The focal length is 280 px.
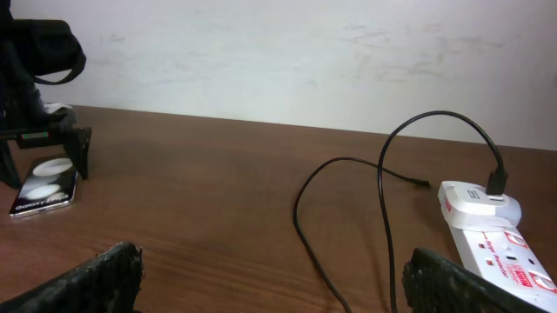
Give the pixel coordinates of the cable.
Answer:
[296,213]

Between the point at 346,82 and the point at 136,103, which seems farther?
the point at 136,103

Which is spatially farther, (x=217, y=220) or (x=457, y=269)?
(x=217, y=220)

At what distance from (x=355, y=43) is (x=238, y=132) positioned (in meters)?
0.289

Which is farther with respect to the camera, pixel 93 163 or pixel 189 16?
pixel 189 16

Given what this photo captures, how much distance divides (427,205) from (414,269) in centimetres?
34.5

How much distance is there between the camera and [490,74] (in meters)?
0.501

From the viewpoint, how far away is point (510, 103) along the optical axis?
1.691 ft

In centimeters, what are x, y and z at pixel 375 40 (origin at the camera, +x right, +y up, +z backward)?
(18.4, 21.4, -52.0)

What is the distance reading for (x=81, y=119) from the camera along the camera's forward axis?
673mm

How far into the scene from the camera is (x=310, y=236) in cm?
34.0

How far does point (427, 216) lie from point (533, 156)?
31.6 cm

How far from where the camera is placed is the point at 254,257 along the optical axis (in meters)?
0.312

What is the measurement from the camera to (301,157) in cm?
51.1

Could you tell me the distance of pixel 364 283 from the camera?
0.283 m

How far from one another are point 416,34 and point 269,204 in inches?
15.73

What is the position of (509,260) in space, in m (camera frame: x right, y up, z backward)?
(0.230, -0.103, -0.275)

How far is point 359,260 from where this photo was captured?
310 millimetres
